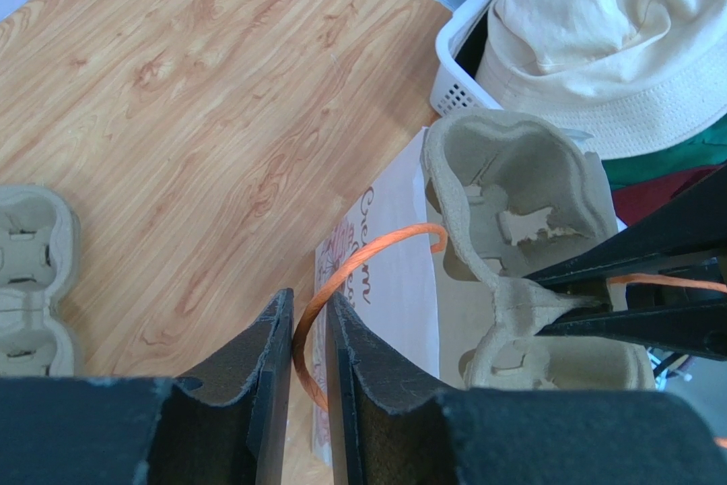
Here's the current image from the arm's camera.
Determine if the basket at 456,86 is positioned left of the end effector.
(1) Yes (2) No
(2) No
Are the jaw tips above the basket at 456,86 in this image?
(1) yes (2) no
(2) no
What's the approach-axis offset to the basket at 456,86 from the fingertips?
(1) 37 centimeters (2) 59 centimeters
(1) 37 centimeters
